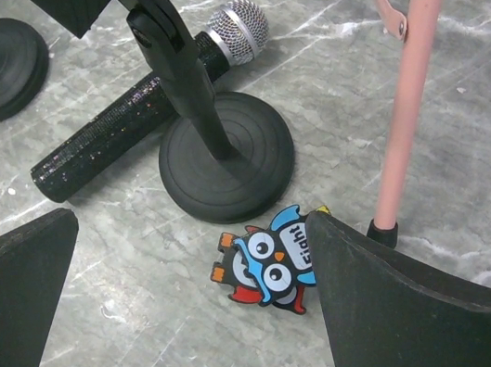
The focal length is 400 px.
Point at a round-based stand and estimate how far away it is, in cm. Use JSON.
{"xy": [224, 190], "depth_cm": 31.1}
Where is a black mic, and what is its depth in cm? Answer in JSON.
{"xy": [232, 41], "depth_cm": 31.5}
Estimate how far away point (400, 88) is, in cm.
20.9
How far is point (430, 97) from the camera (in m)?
0.310
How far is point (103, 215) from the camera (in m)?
0.343
